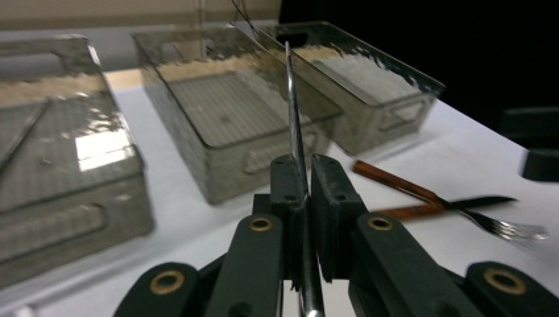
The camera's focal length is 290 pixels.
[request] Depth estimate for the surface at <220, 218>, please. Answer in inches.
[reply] 10.7 inches
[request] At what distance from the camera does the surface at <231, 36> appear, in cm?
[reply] 44.8 centimeters
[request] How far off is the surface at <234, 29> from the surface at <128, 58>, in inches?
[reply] 72.9 inches
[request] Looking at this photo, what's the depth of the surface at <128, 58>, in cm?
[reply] 194.7 centimeters
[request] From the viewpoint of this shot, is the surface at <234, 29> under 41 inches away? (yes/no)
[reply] yes
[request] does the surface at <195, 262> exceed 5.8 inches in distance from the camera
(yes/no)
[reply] yes
